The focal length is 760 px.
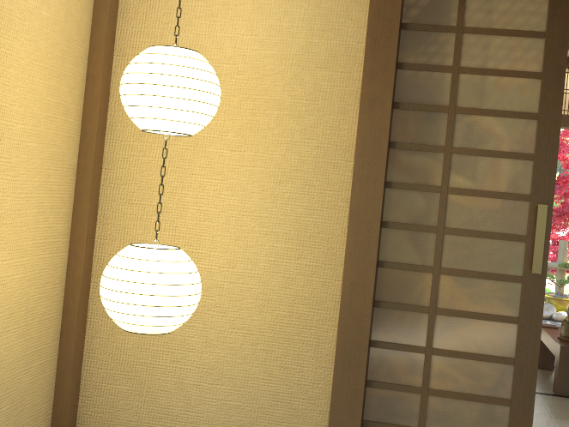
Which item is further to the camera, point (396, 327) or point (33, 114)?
point (396, 327)

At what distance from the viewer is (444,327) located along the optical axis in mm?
3382

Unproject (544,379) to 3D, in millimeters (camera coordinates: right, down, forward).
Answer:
(1975, 1260, 5761)

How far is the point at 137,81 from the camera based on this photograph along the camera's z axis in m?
2.61

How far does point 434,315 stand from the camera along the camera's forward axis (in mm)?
3384

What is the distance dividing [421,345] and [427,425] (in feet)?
1.16

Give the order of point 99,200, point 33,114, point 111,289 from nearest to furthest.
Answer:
1. point 111,289
2. point 33,114
3. point 99,200

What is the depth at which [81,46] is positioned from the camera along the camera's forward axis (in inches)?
133

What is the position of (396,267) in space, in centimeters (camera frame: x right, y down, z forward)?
(50, 24, 341)

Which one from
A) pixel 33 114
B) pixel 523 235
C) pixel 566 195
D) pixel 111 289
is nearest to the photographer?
pixel 111 289

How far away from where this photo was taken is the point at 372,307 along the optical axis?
10.7 feet

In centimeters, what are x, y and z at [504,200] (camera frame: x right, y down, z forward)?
(97, -6, 333)

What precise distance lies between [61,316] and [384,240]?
1.49 m

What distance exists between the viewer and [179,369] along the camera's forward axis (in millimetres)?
3475

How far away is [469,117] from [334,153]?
0.63 m

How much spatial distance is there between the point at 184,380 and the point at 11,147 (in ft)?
4.22

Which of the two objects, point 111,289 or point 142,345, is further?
point 142,345

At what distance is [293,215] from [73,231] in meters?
0.99

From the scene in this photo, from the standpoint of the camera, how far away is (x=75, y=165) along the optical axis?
11.3ft

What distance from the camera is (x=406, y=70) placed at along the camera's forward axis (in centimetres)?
340

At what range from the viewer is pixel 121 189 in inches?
139

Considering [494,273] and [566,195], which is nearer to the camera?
[494,273]

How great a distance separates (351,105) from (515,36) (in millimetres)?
789
